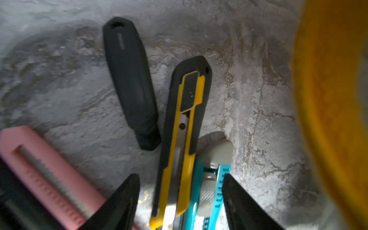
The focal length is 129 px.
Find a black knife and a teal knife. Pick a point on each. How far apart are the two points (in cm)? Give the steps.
Black knife: at (129, 79), depth ≈ 10.4 cm
Teal knife: at (209, 188), depth ≈ 10.8 cm
Gap across the image ≈ 10.8 cm
Depth gap = 10.8 − 10.4 = 0.4 cm
Total distance = √(gap across the image² + depth gap²) = √(10.8² + 0.4²) = 10.8 cm
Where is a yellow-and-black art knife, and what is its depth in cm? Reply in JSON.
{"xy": [185, 112], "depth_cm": 10.5}
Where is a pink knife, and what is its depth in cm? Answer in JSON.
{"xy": [45, 169], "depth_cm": 10.0}
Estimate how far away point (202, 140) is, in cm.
12.4
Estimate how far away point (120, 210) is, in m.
0.069
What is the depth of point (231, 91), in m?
0.132
